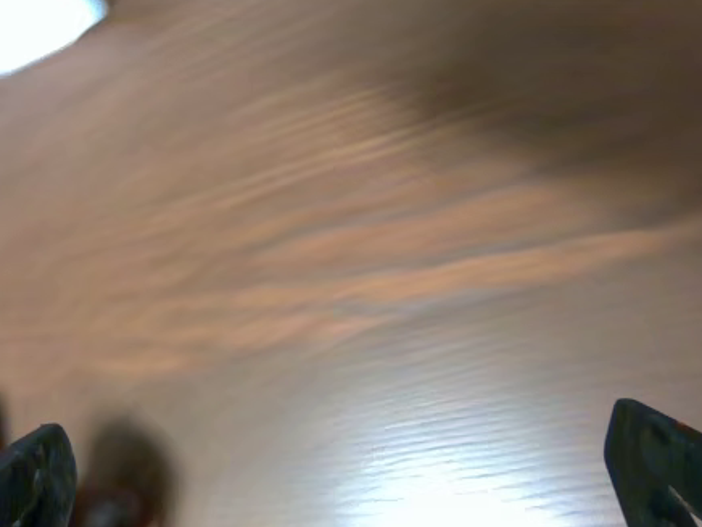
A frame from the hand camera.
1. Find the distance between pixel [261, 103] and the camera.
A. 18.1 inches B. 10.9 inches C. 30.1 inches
B
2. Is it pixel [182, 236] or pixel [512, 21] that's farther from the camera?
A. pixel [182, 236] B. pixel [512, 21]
A
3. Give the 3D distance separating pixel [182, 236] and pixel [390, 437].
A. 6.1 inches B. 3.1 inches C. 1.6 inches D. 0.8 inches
A
